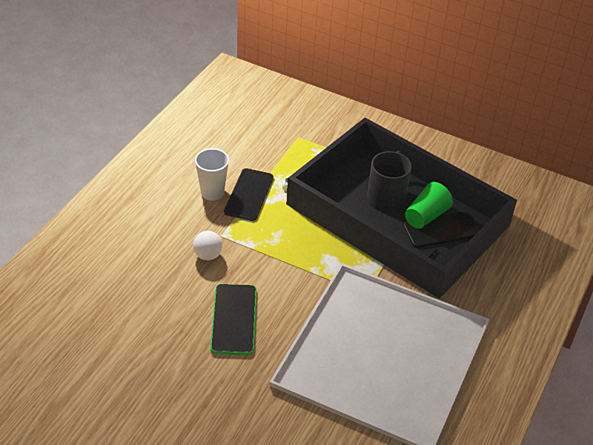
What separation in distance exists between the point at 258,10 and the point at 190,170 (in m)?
0.515

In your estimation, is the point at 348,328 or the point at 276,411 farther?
the point at 348,328

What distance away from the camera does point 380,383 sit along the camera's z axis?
170.6cm

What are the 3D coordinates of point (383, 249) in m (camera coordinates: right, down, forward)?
(0.168, 0.052, 1.883)

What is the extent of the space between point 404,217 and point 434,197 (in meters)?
0.081

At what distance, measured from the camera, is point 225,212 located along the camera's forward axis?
1.978 m

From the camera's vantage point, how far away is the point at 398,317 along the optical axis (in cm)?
181.2

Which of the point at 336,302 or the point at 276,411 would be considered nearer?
the point at 276,411

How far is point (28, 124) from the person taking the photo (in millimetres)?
3124

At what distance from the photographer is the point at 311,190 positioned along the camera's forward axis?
1936 millimetres

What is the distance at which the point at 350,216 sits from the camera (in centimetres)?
189.4

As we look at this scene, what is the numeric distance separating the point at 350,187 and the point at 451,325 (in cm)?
40.3

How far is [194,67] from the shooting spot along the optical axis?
337.6 cm

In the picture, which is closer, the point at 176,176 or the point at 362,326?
the point at 362,326

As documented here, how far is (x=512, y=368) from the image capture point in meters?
1.749

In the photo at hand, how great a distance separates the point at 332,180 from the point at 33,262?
2.080 ft

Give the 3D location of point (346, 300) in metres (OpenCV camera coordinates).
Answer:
(0.094, 0.146, 1.836)
